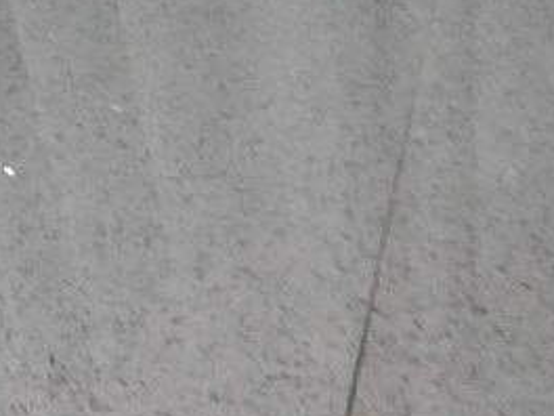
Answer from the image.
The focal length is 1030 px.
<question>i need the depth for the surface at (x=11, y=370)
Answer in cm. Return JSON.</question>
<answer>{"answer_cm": 39.4}</answer>
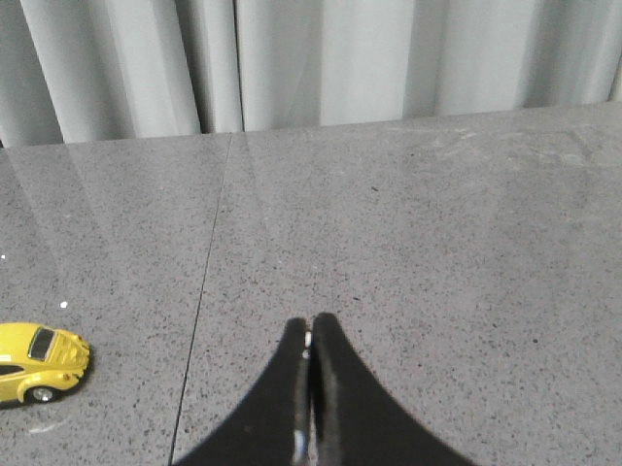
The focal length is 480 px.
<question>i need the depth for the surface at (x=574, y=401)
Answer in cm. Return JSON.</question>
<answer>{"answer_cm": 28.9}</answer>
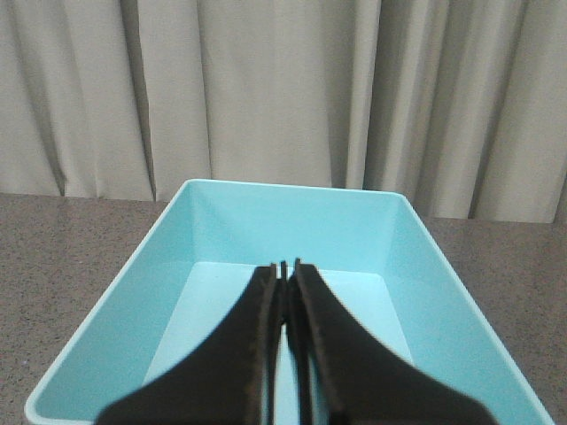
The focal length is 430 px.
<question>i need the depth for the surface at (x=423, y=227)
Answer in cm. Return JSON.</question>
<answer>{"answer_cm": 39.4}</answer>
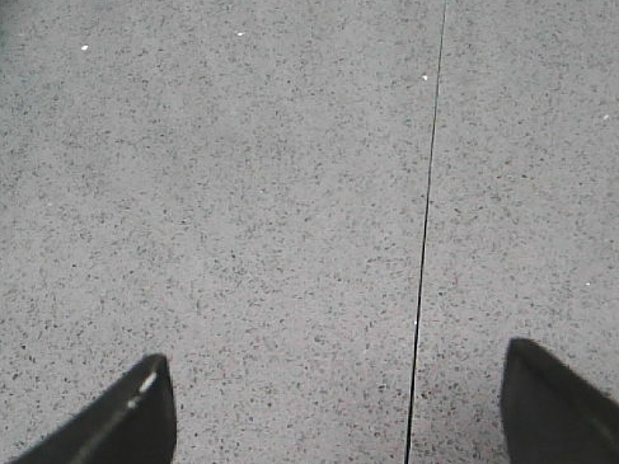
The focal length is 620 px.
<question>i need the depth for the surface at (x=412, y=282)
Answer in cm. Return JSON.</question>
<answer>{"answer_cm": 37.5}</answer>
